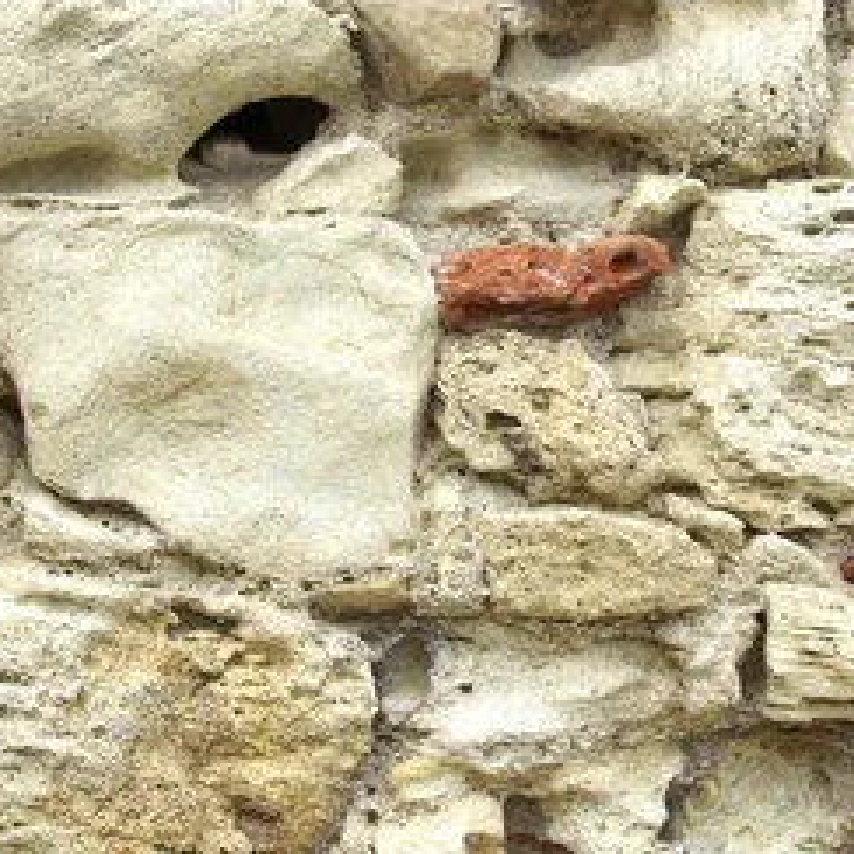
Q1. what is distance of the spot at pixel (155, 414) to the camera
A1. It's 164 cm away.

Q2. How far away from the viewer does the large limestone block @ (29, 64) sit?
A2. About 166 cm from the camera.

Q3. how far away is the red brick fragment @ (547, 281) from the camera in this shot
A3. It's roughly 170 cm from the lens.

Q4. Can you tell how far the spot at pixel (617, 596) is from the camera?
A4. It's roughly 165 cm from the lens.

Q5. Tell me the distance between the large limestone block @ (29, 64) and the red brick fragment @ (547, 281).
A5. It's about 42 cm.

Q6. Find the real distance, not the image one, between the spot at pixel (75, 715) and the spot at pixel (155, 414).
A6. That's roughly 22 cm.

